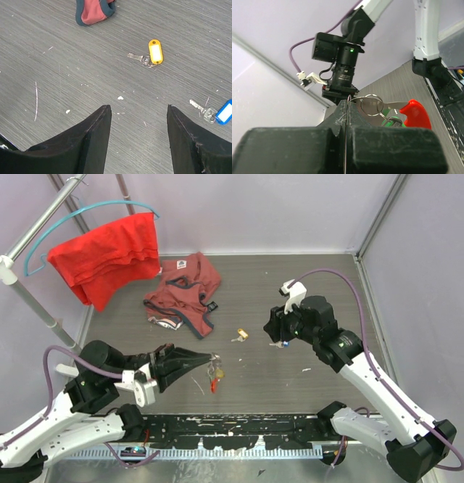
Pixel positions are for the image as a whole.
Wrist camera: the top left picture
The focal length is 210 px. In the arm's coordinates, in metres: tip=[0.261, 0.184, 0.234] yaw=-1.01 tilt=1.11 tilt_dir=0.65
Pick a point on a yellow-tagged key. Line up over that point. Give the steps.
Yellow-tagged key: pixel (154, 53)
Where the gripper would land: (162, 123)
Offset right in the picture ≈ -0.009 m
Offset up in the picture ≈ 0.125 m
Picture right, in the arm's axes = (cos(yaw), sin(yaw)) = (cos(-1.01), sin(-1.01)) = (0.532, -0.847)
Picture up, in the arm's axes = (-sin(yaw), cos(yaw)) = (0.847, 0.532)
Move = offset right * picture right + offset up * picture up = -0.009 * (0.532, -0.847) + 0.125 * (0.847, 0.532) = (0.101, 0.074) m
Target = tip + move = (0.261, 0.184) + (0.101, 0.074) = (0.362, 0.258) m
Distance to move = sqrt(0.101^2 + 0.074^2) = 0.125 m
Lined up to begin with (within 0.02 m)? 0.125 >= 0.02, so no
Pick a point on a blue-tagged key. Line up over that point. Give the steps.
Blue-tagged key: pixel (225, 112)
Where the gripper would land: (162, 123)
Offset right in the picture ≈ 0.105 m
Offset up in the picture ≈ 0.017 m
Picture right, in the arm's axes = (cos(yaw), sin(yaw)) = (cos(-1.01), sin(-1.01)) = (0.532, -0.847)
Picture up, in the arm's axes = (-sin(yaw), cos(yaw)) = (0.847, 0.532)
Move = offset right * picture right + offset up * picture up = 0.105 * (0.532, -0.847) + 0.017 * (0.847, 0.532) = (0.070, -0.080) m
Target = tip + move = (0.261, 0.184) + (0.070, -0.080) = (0.331, 0.104) m
Distance to move = sqrt(0.070^2 + (-0.080)^2) = 0.106 m
Lined up to begin with (within 0.02 m)? 0.106 >= 0.02, so no
